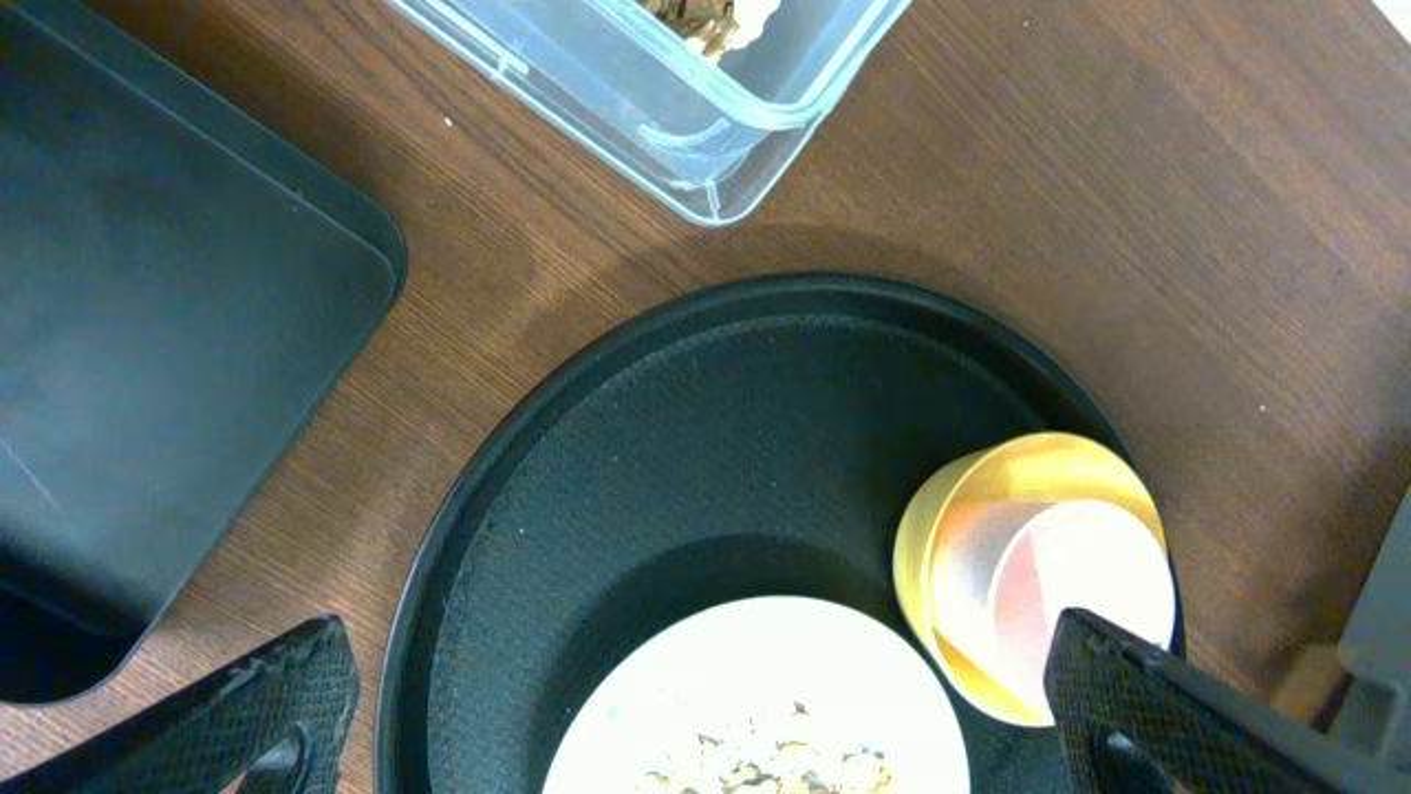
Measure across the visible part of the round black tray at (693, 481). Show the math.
Physical size ≈ 30.4 cm
Edges: (390, 636), (1052, 361)
Size in pixels = √((1052 − 390)² + (636 − 361)²) = 717 px
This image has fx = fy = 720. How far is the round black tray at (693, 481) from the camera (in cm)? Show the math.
Distance from the camera = focal length × physical size / size in pixels = 720 × 30.4 / 717 = 30.5 cm
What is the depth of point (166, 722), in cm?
6.5
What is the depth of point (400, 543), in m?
0.277
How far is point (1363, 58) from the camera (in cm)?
42.6
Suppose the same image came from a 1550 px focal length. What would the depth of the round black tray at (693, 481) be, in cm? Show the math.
Distance from the camera = focal length × physical size / size in pixels = 1550 × 30.4 / 717 = 65.7 cm
